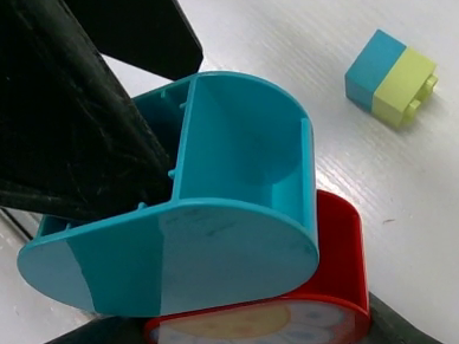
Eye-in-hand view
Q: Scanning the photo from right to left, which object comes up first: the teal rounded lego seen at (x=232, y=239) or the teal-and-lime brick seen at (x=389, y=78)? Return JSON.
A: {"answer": "the teal-and-lime brick"}
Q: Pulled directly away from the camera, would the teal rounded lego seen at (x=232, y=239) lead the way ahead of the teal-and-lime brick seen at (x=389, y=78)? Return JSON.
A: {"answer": "no"}
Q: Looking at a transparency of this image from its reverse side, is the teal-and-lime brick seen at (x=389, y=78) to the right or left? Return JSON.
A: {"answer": "left"}
